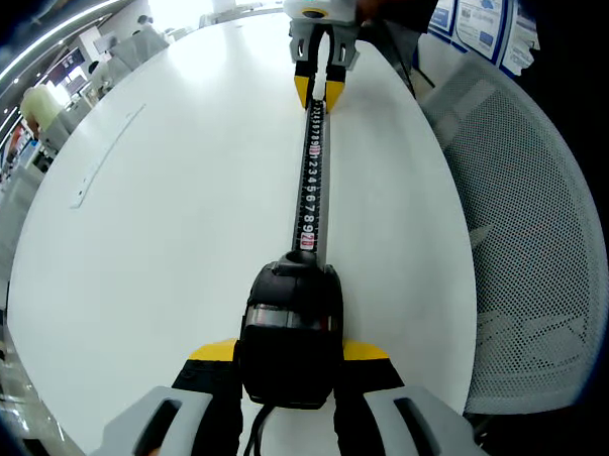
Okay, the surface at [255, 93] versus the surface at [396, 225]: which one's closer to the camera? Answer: The surface at [396, 225]
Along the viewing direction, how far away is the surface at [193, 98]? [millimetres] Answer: 324 mm
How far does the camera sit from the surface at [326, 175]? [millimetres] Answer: 212 mm
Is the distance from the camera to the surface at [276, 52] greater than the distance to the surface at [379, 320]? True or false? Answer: True
